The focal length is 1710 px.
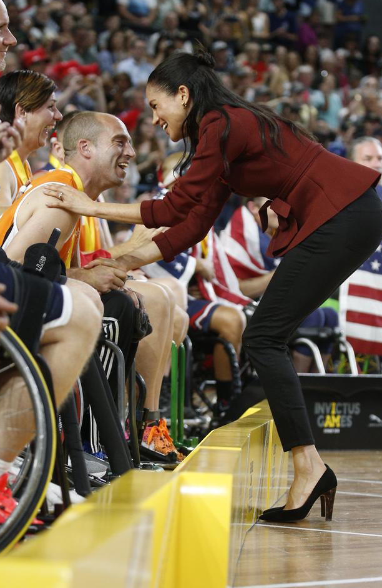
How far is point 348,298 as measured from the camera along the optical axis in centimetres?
1161

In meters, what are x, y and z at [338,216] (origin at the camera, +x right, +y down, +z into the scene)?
(0.47, -0.25, 5.50)

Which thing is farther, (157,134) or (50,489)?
(157,134)

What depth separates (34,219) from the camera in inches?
210

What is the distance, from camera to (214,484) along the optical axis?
3.28 meters

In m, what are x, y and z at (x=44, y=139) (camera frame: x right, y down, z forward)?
(-0.61, -0.65, 7.16)

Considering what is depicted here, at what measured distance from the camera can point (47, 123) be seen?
23.2ft

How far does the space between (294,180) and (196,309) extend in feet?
15.8

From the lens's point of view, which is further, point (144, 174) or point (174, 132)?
point (144, 174)

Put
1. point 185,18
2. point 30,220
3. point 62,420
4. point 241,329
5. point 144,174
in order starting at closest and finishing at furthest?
point 62,420 < point 30,220 < point 241,329 < point 144,174 < point 185,18

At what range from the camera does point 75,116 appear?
22.6ft

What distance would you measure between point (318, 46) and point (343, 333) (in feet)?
54.2

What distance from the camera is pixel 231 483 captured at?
10.8 ft

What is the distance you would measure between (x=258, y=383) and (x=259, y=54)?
50.6 feet

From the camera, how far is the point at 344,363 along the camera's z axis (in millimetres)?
12359

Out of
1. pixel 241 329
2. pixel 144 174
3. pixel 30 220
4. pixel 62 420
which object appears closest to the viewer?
pixel 62 420

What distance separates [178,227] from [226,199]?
332 millimetres

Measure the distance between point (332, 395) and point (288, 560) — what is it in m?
5.74

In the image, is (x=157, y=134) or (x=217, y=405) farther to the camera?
(x=157, y=134)

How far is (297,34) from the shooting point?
2741 centimetres

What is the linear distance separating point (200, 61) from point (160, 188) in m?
4.19

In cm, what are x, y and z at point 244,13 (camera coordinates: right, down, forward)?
(80, -419, 2565)

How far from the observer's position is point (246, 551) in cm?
466
